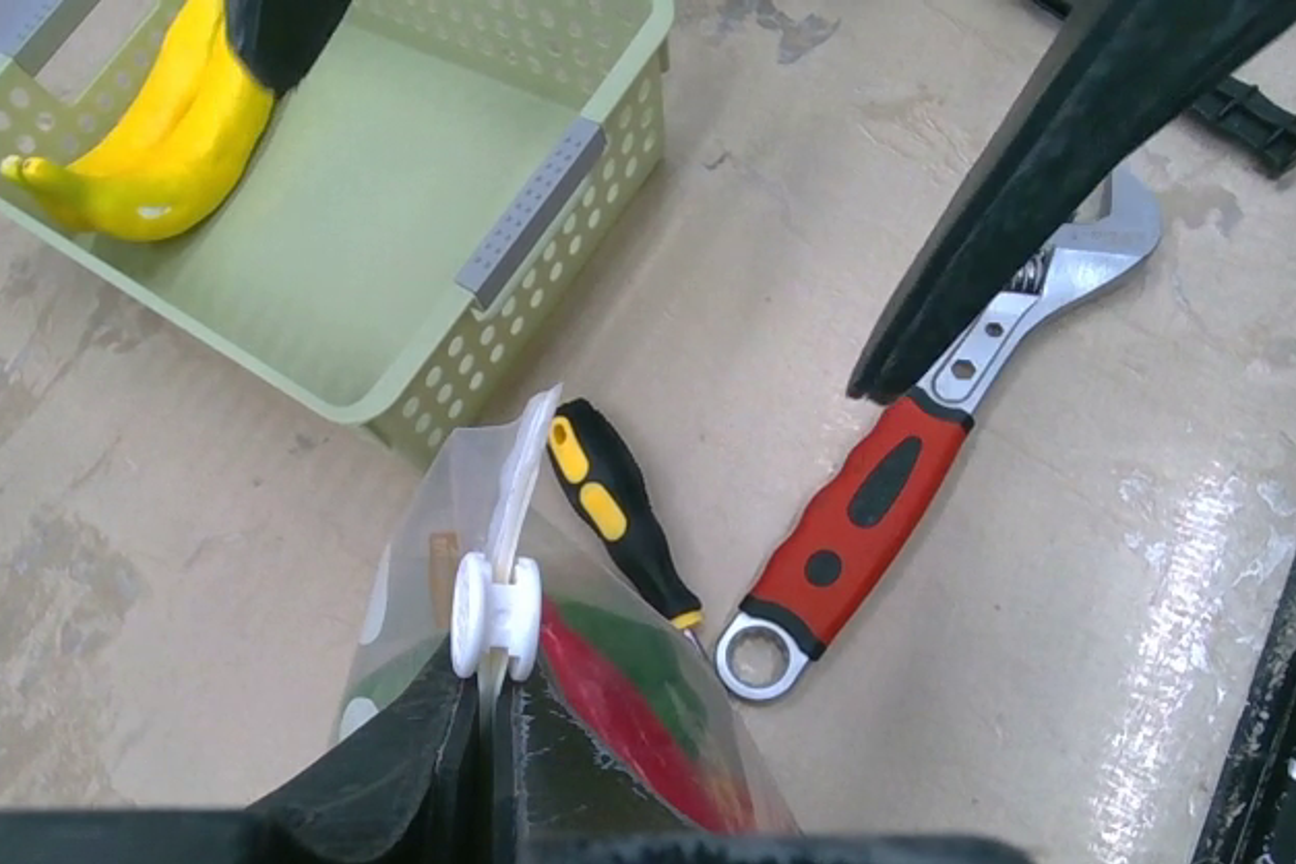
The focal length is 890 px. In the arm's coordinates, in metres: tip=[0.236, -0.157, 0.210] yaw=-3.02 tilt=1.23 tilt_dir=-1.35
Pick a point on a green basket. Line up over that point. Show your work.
Green basket: at (461, 149)
Where the gripper would land: (665, 760)
Error right in the picture ~ -0.084 m
Error up in the picture ~ 0.291 m
Picture right, in the arm's axes = (cos(yaw), sin(yaw)) = (cos(-3.02), sin(-3.02)) = (-0.993, -0.121)
Picture up, in the arm's axes = (-sin(yaw), cos(yaw)) = (0.121, -0.993)
Move = error right * picture right + error up * picture up = -0.084 * (-0.993, -0.121) + 0.291 * (0.121, -0.993) = (0.119, -0.279) m
Target = tip + move = (0.236, -0.157) + (0.119, -0.279) = (0.355, -0.436) m
Length of the move = sqrt(0.119**2 + (-0.279)**2) = 0.303 m
Lined up before the move (within 0.02 m)? 0.303 >= 0.02, so no
